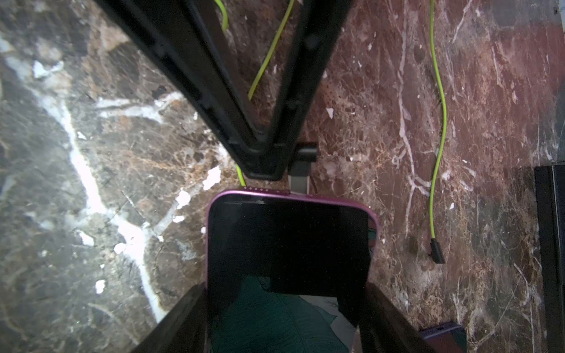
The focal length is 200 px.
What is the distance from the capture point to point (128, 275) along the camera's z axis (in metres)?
0.108

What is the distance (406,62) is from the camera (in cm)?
18.4

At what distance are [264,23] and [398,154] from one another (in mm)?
148

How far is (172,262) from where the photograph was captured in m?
0.115

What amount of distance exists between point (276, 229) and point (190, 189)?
2.66 inches

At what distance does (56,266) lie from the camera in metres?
0.097

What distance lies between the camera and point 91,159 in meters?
0.103

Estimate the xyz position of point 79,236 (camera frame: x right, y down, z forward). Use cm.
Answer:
(-10.2, 2.6, 10.1)

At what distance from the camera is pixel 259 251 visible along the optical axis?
3.18 inches

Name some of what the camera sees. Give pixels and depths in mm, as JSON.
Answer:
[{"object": "slick-looking phone", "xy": [287, 244], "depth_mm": 79}, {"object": "seemingly stiff plug", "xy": [302, 175], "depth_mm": 76}]

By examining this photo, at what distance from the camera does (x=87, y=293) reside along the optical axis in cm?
10.1

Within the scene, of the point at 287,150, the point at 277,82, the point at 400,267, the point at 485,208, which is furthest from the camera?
the point at 485,208

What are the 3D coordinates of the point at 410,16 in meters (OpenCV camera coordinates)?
(0.124, -0.146, 0.187)

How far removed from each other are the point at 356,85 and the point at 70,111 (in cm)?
18.6

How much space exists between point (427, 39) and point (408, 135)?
0.310ft

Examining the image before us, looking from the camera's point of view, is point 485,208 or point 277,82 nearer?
point 277,82

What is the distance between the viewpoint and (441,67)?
20.1 centimetres

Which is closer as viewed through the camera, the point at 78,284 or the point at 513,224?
the point at 78,284
